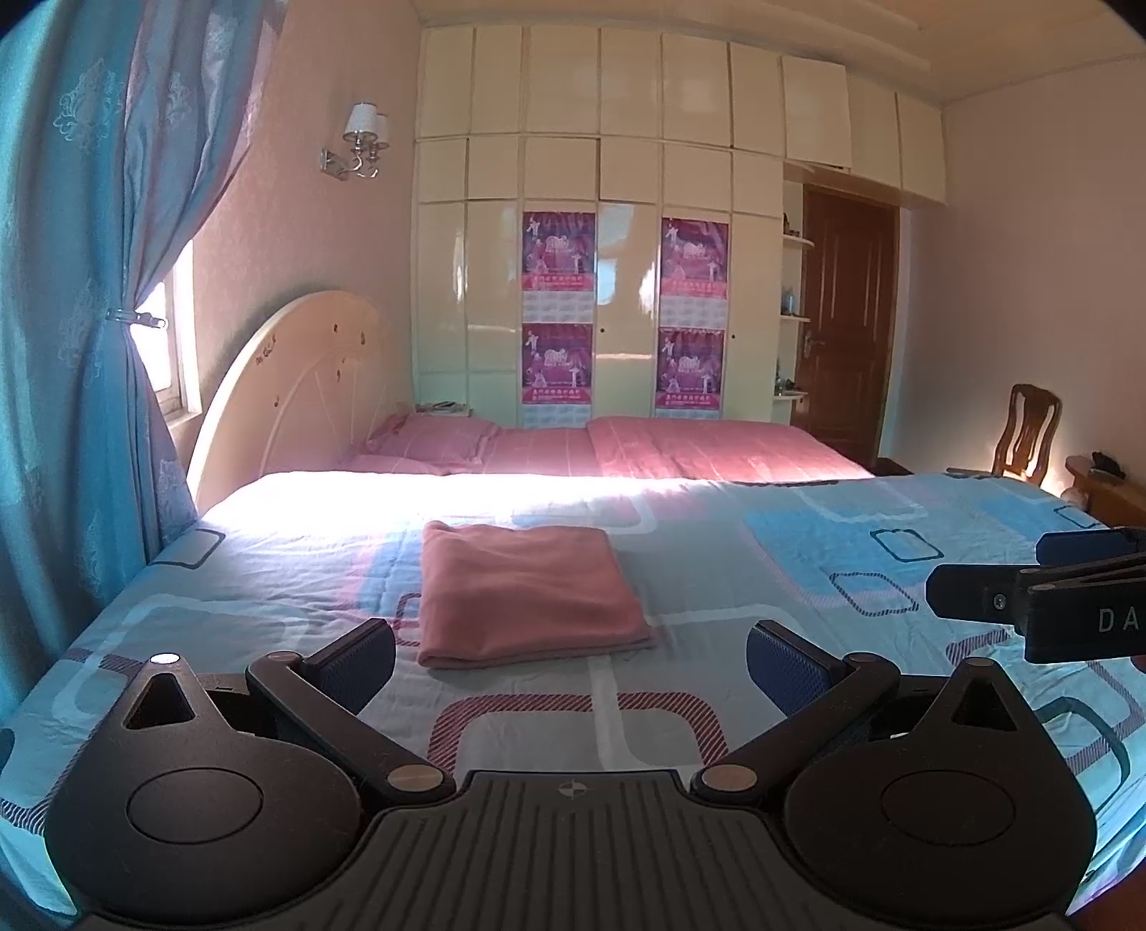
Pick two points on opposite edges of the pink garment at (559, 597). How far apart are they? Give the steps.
Physical size ≈ 24.5 cm
Edges: (420, 594), (639, 599)
Size in pixels = √((639 − 420)² + (599 − 594)²) = 219 px
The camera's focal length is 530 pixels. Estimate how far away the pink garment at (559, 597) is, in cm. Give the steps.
Distance = focal length × physical size / size in pixels = 530 × 24.5 / 219 = 59.3 cm
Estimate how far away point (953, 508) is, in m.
0.887
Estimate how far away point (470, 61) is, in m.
2.208
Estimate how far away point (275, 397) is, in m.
1.227
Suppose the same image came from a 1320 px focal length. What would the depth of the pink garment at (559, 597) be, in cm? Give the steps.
Distance = focal length × physical size / size in pixels = 1320 × 24.5 / 219 = 147.7 cm
